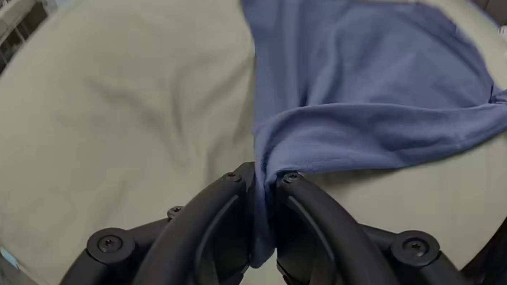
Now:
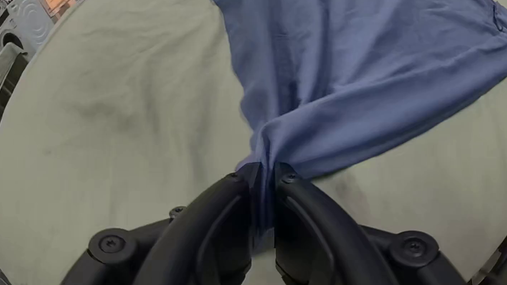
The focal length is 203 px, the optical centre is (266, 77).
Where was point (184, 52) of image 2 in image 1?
[208, 66]
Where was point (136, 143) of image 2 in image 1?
[149, 137]
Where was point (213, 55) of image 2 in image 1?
[234, 77]
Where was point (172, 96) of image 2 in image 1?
[191, 105]
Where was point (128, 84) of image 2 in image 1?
[150, 80]
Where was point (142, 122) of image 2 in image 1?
[158, 120]
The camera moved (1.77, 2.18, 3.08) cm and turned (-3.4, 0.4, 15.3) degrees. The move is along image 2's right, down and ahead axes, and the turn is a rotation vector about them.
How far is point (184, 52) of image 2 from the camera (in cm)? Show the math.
Same point in image 1: (208, 66)
Lens distortion: too large to triangulate
Depth by eye ≈ 23.8 cm
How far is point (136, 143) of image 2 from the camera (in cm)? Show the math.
Same point in image 1: (149, 137)
Lens distortion: too large to triangulate
Depth by eye ≈ 16.5 cm
